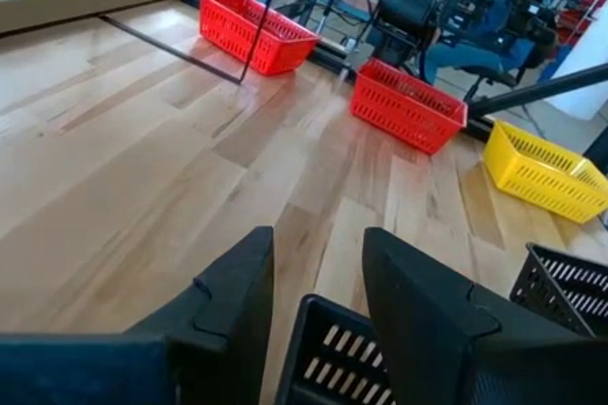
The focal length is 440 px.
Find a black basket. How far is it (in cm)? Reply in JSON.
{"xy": [604, 302], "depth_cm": 39.0}
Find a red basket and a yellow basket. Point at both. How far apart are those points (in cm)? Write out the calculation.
Red basket: at (396, 102), depth ≈ 55.9 cm
Yellow basket: at (537, 170), depth ≈ 54.1 cm
Offset across the image ≈ 19.2 cm
Depth offset = 55.9 - 54.1 = 1.8 cm
Total distance = √(offset across the image² + depth offset²) = √(19.2² + 1.8²) = 19.3 cm
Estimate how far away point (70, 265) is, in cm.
24.8
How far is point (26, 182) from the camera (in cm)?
28.6
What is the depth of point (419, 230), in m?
0.42
